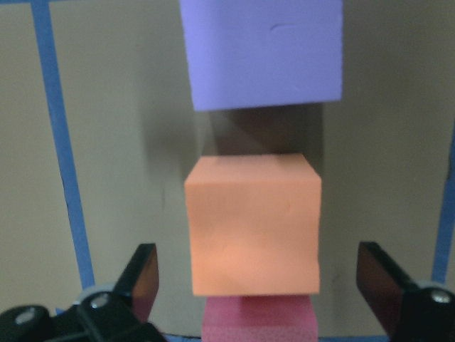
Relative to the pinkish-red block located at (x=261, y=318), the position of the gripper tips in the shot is higher.
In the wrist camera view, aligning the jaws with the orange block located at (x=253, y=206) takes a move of 2 millimeters left and 25 millimeters up.
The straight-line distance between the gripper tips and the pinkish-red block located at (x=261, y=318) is 45 millimeters.
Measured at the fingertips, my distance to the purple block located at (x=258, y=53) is 89 millimeters.
